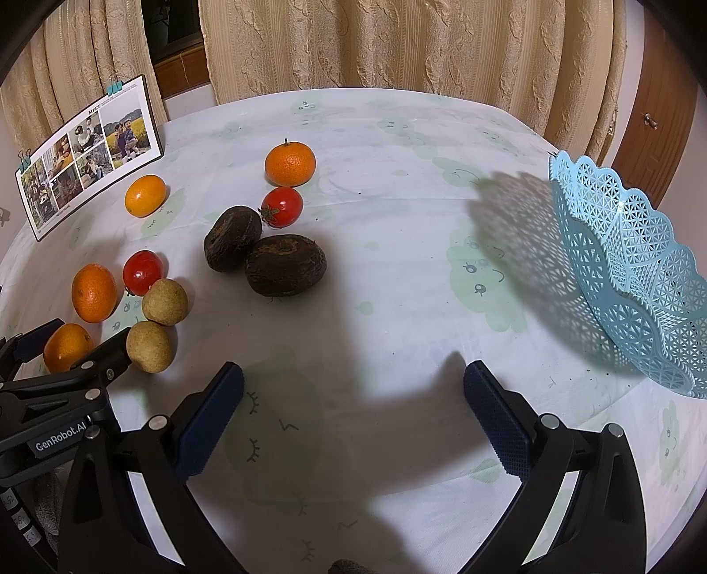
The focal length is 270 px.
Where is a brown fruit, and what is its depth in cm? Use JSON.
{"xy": [283, 266], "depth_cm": 12.3}
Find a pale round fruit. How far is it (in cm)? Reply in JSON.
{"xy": [148, 347], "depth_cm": 10.0}
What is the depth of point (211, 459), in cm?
8.8
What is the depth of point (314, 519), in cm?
7.5
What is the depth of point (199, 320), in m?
0.130
